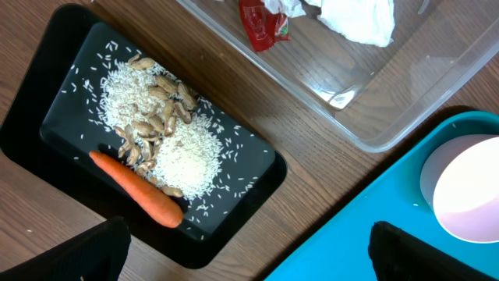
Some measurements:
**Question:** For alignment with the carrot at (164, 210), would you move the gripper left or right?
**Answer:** left

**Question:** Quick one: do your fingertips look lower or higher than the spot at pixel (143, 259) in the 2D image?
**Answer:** higher

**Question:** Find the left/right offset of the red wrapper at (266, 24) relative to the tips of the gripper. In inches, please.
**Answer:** right 0.6 in

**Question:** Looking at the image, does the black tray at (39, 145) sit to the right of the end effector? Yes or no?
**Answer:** no

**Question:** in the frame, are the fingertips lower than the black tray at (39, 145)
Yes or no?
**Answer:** yes

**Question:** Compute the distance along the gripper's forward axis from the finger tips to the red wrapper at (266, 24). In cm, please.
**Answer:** roughly 17.9 cm

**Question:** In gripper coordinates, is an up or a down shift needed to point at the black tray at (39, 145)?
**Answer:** down

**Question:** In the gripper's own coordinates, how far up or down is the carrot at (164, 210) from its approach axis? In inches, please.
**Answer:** down 5.4 in

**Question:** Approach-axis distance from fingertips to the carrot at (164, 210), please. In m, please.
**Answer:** roughly 0.166 m

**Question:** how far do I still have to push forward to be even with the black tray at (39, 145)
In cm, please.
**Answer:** roughly 19.5 cm

